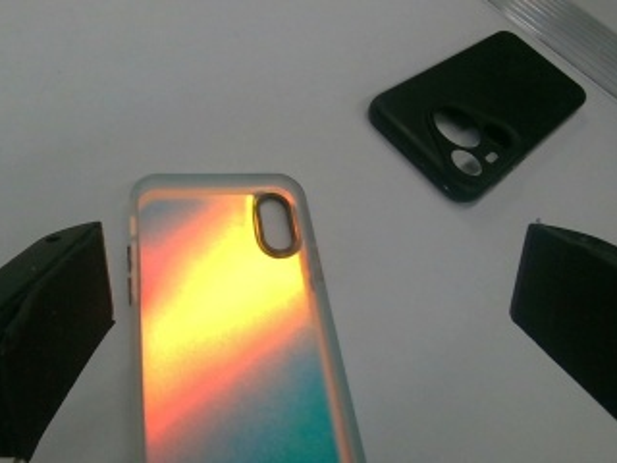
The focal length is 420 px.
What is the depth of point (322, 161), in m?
0.212
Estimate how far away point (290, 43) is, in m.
0.252
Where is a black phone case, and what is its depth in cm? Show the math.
Location: (477, 108)
Opposite edges: (438, 64), (523, 156)
Size in pixels = sqrt((523 - 438)^2 + (156 - 64)^2) = 125 px
Real size: about 7.6 cm
Distance = focal length * real size / size in pixels = 420 * 7.6 / 125 = 25.5 cm
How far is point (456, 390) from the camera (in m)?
0.169
